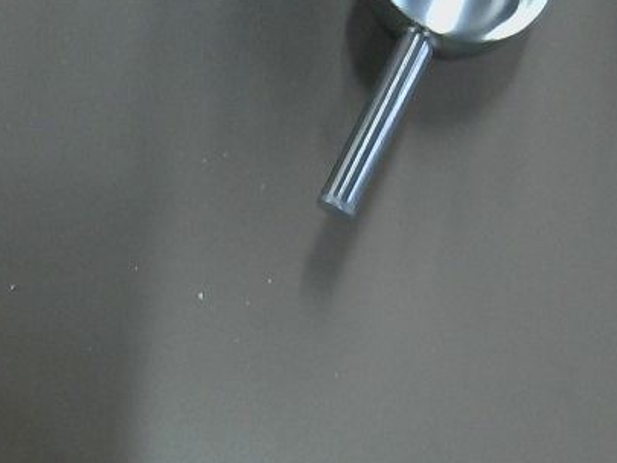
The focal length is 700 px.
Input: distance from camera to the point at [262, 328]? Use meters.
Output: roughly 0.373 m
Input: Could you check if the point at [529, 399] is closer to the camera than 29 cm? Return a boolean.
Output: false
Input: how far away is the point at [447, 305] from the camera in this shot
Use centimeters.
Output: roughly 38.4 cm
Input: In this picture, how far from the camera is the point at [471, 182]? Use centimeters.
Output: roughly 38.9 cm
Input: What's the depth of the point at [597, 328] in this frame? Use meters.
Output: roughly 0.392 m
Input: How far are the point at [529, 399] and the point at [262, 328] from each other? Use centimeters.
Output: roughly 15.1 cm
